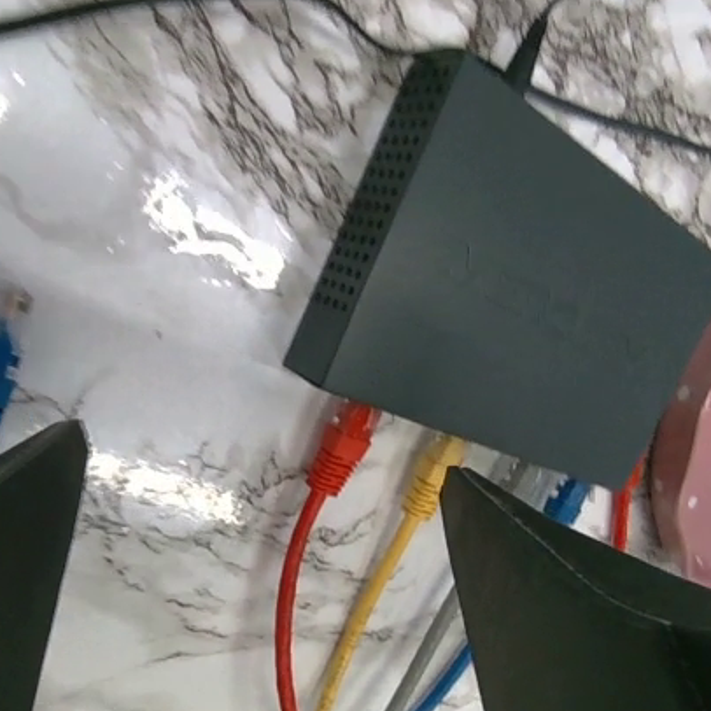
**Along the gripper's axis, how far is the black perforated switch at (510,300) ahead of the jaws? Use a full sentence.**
In the gripper's forward direction, the gap from the tips to the black perforated switch at (510,300) measures 3.2 inches.

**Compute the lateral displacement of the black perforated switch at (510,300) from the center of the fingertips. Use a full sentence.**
The left/right gap between the gripper fingers and the black perforated switch at (510,300) measures 3.0 inches to the right.

